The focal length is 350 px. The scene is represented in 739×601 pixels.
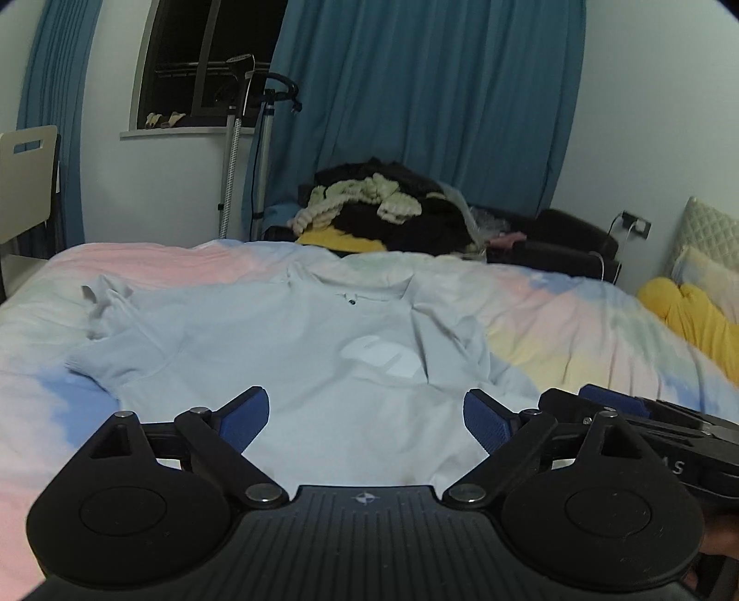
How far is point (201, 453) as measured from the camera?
0.238 ft

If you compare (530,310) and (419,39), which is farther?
(419,39)

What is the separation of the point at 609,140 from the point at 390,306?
173.3cm

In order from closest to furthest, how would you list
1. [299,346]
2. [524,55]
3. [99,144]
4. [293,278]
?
1. [299,346]
2. [293,278]
3. [99,144]
4. [524,55]

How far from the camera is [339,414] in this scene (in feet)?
0.99

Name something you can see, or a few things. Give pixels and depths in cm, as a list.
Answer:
- bed [578, 324]: 58.6 cm
- pale T-shirt [287, 370]: 35.5 cm

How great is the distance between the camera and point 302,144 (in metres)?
1.42

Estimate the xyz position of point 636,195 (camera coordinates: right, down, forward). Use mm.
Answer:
(1315, -551, 1222)

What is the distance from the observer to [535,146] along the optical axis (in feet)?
5.42

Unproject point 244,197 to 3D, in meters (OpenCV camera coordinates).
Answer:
(-0.499, -0.466, 1.328)

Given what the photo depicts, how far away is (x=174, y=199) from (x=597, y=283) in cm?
177.4

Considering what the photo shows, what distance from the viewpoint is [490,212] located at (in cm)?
177.6

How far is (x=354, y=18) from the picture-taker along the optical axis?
1149mm

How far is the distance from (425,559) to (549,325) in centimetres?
61.0

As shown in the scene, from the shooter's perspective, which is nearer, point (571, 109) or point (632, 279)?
point (632, 279)

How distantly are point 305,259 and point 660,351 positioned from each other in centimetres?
79.8

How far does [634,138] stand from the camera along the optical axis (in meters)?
1.16

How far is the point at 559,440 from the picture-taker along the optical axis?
3.24 inches
